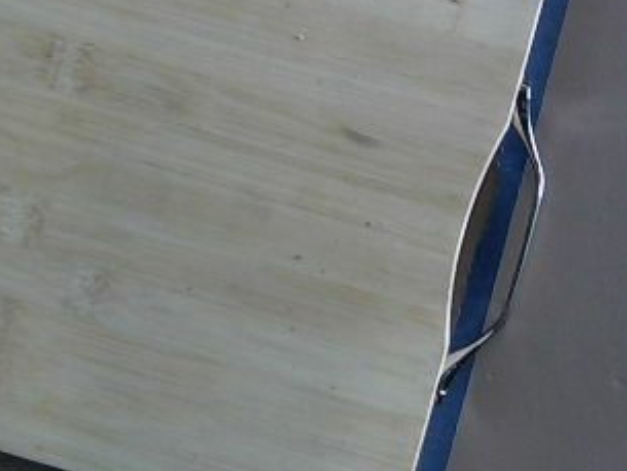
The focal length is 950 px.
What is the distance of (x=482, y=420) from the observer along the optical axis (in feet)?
1.17

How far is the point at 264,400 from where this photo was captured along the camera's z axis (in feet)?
1.18

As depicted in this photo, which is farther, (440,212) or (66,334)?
(66,334)

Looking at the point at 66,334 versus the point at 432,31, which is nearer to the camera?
the point at 432,31

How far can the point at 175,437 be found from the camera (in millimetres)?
366

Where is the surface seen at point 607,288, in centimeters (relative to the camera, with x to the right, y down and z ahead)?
(10.9, 2.0, 34.7)

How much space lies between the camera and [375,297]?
13.79 inches

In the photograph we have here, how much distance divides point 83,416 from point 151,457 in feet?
0.10

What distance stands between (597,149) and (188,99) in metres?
0.15

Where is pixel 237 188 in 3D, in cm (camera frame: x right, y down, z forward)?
(-2.8, -1.8, 35.5)

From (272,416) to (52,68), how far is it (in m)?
0.15

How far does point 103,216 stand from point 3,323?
5.5 cm

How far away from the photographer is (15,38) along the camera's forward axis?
36.4 cm

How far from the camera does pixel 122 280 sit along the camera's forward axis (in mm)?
364

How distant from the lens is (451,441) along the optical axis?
360 mm

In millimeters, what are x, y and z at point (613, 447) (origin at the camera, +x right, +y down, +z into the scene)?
(111, 79, 351)

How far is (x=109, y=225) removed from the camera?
1.192 ft

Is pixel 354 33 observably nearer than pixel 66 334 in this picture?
Yes

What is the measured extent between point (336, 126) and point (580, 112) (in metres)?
0.09

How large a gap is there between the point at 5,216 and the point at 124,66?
0.07 m

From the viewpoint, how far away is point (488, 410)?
35.7cm
